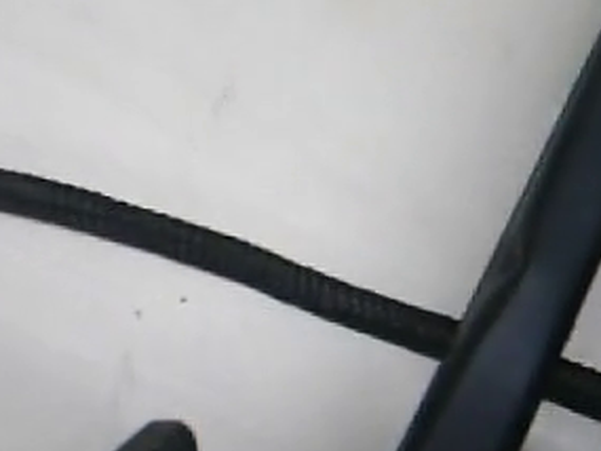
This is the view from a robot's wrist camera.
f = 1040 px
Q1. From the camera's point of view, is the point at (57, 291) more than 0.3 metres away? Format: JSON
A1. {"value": false}

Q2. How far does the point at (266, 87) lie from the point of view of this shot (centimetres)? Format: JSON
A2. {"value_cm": 19.6}

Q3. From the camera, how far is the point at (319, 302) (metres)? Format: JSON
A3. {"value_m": 0.183}

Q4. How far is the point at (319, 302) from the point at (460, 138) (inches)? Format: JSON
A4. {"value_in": 1.6}

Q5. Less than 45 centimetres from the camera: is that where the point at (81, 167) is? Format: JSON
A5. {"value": true}

